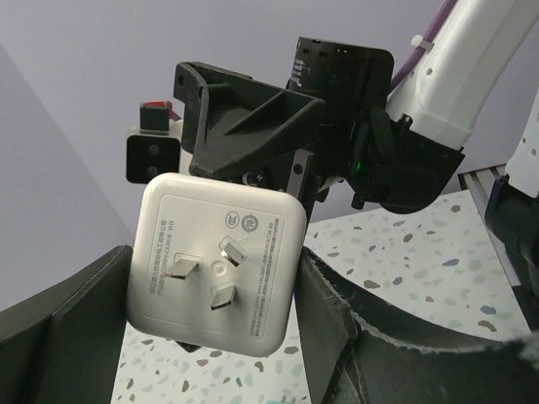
In the real world, how wide is the white plug? A rough figure will do.
2 inches

How far is the white plug from me, looking through this camera?
A. 3 inches
B. 5 inches
C. 8 inches
D. 2 inches
B.

